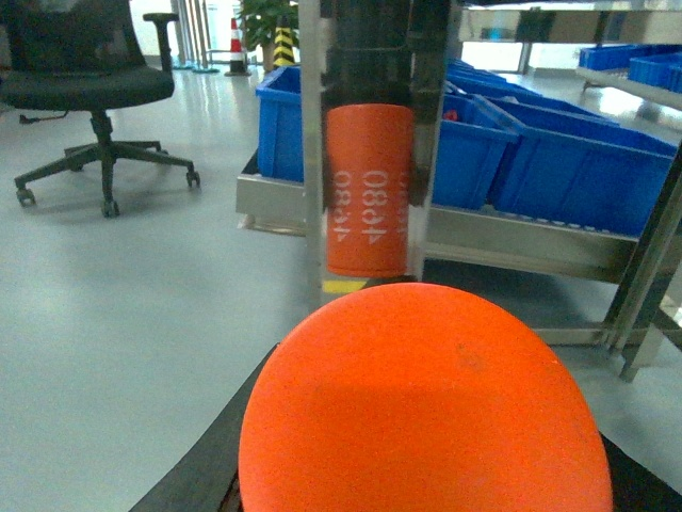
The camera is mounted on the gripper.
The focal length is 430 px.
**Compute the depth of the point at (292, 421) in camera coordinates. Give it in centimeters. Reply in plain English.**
Looking through the camera, the point at (292, 421) is about 7 centimeters away.

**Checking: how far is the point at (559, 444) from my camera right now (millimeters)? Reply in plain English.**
Along the camera's viewing axis, the point at (559, 444) is 63 millimeters out.

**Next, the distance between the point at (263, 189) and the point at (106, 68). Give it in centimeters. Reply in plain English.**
Taking depth into account, the point at (263, 189) and the point at (106, 68) are 131 centimeters apart.

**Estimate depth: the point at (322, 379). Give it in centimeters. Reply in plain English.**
The point at (322, 379) appears at a camera distance of 7 centimeters.

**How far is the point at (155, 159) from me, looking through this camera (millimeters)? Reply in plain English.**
The z-distance from the camera to the point at (155, 159) is 1723 millimeters.

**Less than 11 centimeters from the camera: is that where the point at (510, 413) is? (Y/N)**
Y

